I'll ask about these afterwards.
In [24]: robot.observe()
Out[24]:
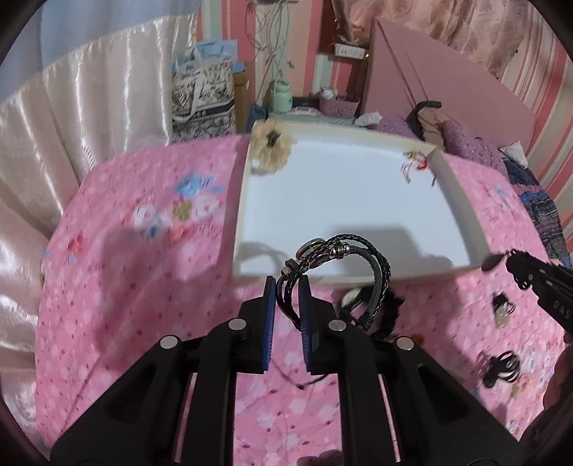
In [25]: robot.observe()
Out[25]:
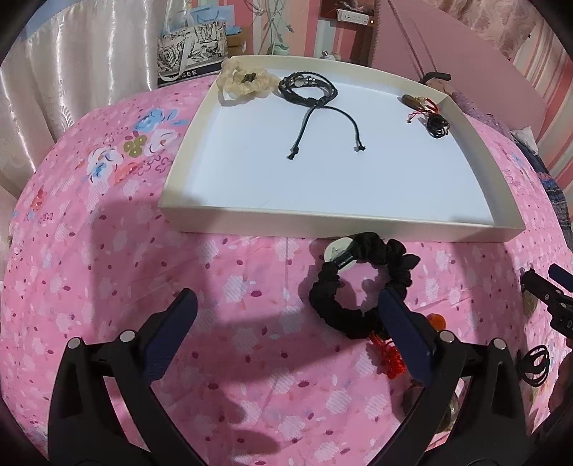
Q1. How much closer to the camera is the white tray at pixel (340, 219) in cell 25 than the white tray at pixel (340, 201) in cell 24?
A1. 14.7 cm

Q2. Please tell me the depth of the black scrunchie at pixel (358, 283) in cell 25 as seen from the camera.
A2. about 13.2 cm

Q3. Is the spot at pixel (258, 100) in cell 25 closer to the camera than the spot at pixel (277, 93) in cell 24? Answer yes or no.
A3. yes

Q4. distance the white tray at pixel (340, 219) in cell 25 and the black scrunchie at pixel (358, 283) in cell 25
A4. about 4.5 cm

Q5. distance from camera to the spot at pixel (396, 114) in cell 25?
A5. about 22.4 cm

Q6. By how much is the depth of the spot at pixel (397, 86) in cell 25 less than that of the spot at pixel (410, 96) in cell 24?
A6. 61.1 cm

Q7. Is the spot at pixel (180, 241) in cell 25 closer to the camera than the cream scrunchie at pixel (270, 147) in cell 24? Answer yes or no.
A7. yes

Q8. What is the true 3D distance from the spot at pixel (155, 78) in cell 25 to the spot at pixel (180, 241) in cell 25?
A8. about 49.8 cm

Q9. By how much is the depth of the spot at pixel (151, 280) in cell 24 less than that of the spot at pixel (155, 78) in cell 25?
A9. 18.0 cm

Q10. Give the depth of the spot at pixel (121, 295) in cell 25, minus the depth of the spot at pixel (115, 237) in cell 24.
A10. -9.7 cm

